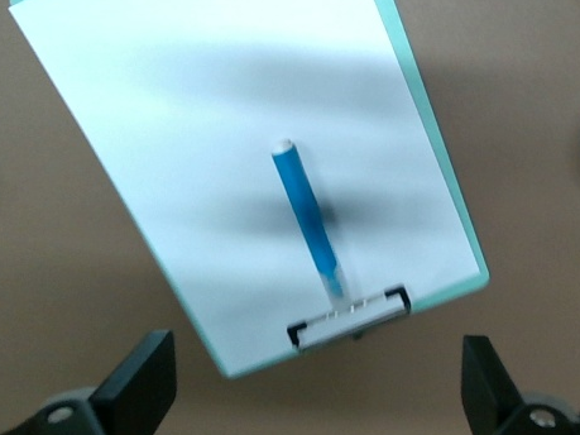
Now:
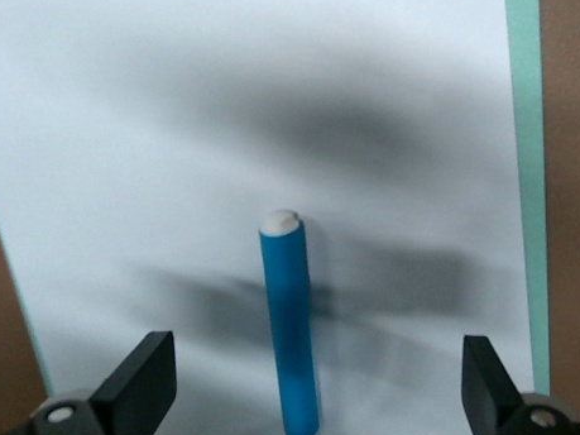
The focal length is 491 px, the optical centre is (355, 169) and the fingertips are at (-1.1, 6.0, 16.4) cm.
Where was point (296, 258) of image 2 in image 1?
[296, 165]
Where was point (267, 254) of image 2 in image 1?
[279, 167]
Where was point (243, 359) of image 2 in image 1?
[287, 243]
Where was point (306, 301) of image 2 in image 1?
[309, 191]
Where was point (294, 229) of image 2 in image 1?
[290, 148]
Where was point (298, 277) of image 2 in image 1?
[301, 177]
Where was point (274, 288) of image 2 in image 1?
[289, 185]
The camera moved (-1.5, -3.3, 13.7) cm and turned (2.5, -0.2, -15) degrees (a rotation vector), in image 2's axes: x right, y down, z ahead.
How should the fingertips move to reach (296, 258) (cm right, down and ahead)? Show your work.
Match in image 1: (296, 165)
Lens distortion: small
Corrected for the turn = (296, 165) rotated by (-2.5, 0.2, 15) degrees = (298, 171)
Disparity in y = 171 - 258 = -87 px
Pixels from centre = 171 - 169 = 2 px
Depth = (focal length * move down - pixels from centre * move ahead) / disparity = (491 * (-3.3) - 2 * 13.7) / (-87) = (-1620.3 - 27.4) / (-87) = -1647.7 / (-87) = 18.9 cm
Right of the camera = (x - centre x) * depth / focal length = (296 - 355) * 18.9 / 491 = -2.3 cm
Down from the camera = (y - centre y) * depth / focal length = (258 - 169) * 18.9 / 491 = 3.4 cm
Offset = (right, down, depth) - fingertips = (-2.3, 3.4, 18.9) - (-1.1, 6.0, 16.4) = (-1.2, -2.6, 2.5) cm
Is that point where the fingertips would close? no
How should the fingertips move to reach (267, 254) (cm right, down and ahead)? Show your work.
Match in image 1: (279, 167)
Lens distortion: small
Corrected for the turn = (279, 167) rotated by (-2.5, 0.2, 15) degrees = (281, 169)
Disparity in y = 169 - 254 = -85 px
Pixels from centre = 169 - 169 = 0 px
Depth = (focal length * move down - pixels from centre * move ahead) / disparity = (491 * (-3.3) - 0 * 13.7) / (-85) = (-1620.3 - 0) / (-85) = -1620.3 / (-85) = 19.1 cm
Right of the camera = (x - centre x) * depth / focal length = (267 - 355) * 19.1 / 491 = -3.4 cm
Down from the camera = (y - centre y) * depth / focal length = (254 - 169) * 19.1 / 491 = 3.3 cm
Offset = (right, down, depth) - fingertips = (-3.4, 3.3, 19.1) - (-1.1, 6.0, 16.4) = (-2.3, -2.7, 2.7) cm
Is that point where the fingertips would close? no
